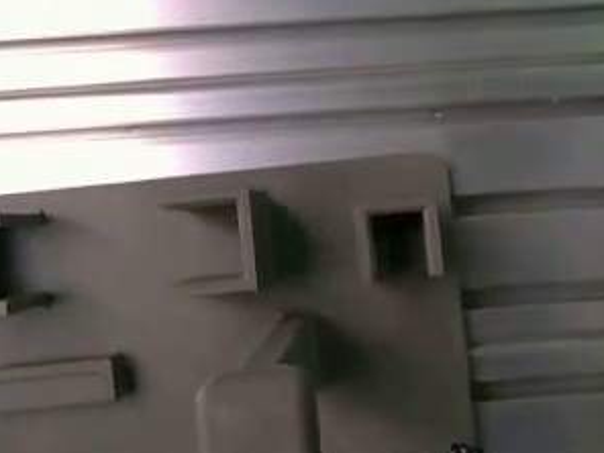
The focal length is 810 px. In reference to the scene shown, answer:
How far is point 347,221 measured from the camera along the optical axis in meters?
0.338

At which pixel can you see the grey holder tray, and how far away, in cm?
(343, 356), 34.0 cm

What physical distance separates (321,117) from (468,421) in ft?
0.467

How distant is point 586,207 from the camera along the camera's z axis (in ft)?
1.110

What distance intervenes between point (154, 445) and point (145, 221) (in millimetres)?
93

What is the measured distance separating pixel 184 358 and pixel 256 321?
1.31 inches

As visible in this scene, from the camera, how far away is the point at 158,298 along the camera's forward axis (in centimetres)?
34.4

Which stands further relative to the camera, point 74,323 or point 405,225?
point 74,323

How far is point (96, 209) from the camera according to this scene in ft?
1.137

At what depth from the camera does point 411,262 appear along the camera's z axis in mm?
328

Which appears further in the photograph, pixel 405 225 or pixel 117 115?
pixel 117 115

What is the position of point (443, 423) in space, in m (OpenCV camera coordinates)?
(0.060, 0.082, 0.339)

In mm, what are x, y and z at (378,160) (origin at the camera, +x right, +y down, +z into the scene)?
(32, -28, 337)

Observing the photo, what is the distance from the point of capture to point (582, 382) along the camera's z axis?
341 millimetres

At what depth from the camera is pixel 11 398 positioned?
1.122 feet

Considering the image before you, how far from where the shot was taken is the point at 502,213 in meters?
0.341

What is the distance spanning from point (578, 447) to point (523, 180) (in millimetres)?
117
